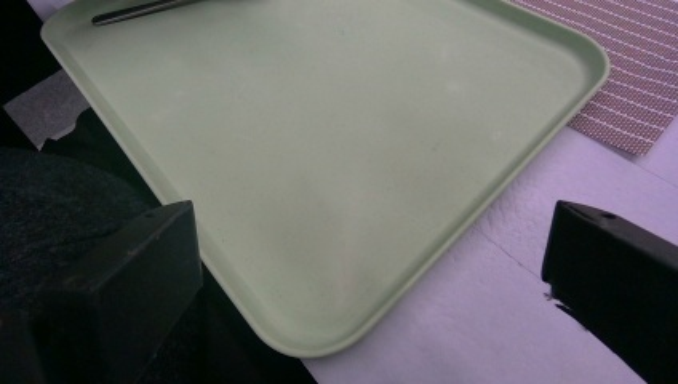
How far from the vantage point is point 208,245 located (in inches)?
7.58

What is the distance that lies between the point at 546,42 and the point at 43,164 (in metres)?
0.384

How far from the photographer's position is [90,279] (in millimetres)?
56

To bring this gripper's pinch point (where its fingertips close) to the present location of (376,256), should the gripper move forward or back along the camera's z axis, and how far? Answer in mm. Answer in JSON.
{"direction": "forward", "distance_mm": 68}

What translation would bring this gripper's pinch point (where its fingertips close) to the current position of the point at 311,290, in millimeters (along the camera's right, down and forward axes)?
(-23, 43, 63)

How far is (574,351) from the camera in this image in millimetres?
152

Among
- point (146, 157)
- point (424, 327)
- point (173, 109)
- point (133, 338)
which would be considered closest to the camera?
point (133, 338)

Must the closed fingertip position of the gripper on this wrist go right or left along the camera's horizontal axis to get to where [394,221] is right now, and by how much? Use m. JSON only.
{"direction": "right", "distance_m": 0.021}

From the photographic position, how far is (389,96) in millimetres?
233

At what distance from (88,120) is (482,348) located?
1.292ft

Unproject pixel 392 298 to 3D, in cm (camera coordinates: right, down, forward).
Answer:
(2.5, 4.9, 16.0)

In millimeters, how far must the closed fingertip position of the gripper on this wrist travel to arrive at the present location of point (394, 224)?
79

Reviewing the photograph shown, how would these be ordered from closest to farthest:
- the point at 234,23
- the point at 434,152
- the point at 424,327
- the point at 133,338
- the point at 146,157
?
the point at 133,338, the point at 424,327, the point at 434,152, the point at 146,157, the point at 234,23

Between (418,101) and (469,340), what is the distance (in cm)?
14.5

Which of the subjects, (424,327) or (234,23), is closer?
(424,327)

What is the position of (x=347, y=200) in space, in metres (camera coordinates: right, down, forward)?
(0.005, 0.005, 0.198)

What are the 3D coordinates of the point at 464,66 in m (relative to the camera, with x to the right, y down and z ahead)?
(0.087, -0.086, 0.238)

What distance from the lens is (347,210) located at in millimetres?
195

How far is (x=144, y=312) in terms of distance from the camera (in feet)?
0.217

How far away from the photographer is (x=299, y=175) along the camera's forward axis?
0.690ft

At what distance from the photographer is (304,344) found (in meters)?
0.162

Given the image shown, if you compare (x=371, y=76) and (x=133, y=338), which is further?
(x=371, y=76)

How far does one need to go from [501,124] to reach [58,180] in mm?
303

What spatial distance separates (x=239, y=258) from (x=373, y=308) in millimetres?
76

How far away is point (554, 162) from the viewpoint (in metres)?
0.199

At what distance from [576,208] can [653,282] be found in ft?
0.074
